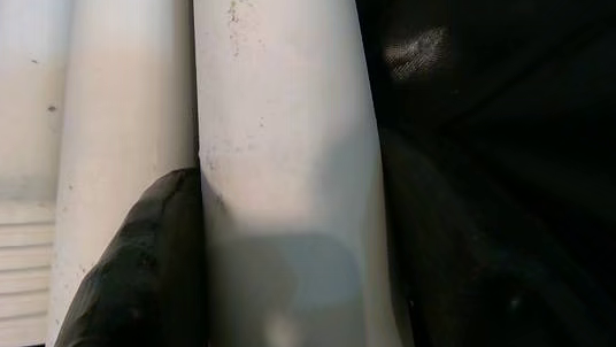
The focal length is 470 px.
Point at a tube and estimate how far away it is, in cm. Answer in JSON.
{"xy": [290, 160], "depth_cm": 8.4}
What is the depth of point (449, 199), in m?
0.07
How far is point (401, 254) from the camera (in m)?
0.08
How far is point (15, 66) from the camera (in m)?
0.12
